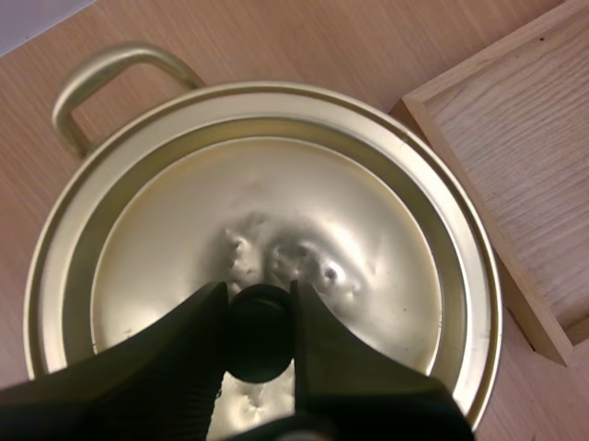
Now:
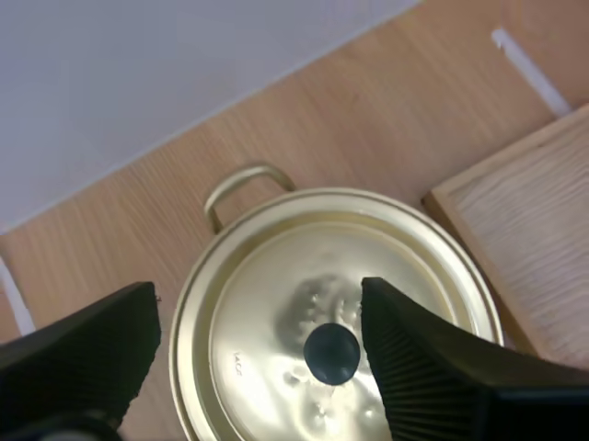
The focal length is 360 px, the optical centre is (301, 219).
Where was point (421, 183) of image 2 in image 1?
[390, 89]
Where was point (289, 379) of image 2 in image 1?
hidden
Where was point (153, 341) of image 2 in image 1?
on the gripper
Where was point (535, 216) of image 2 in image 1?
[529, 132]
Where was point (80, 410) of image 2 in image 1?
on the gripper
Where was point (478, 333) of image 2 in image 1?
[467, 288]
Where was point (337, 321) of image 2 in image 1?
[270, 280]
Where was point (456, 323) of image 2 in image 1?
[437, 275]
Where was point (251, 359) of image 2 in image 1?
hidden
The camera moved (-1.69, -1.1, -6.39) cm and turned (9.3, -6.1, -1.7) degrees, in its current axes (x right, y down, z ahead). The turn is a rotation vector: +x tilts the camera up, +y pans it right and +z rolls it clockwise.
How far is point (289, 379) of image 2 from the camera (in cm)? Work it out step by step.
In image 1: hidden, so can't triangulate
Depth by eye: about 18.5 cm
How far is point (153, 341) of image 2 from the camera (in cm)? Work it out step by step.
In image 1: it moves with the camera, so can't triangulate
Depth by eye: about 11.6 cm
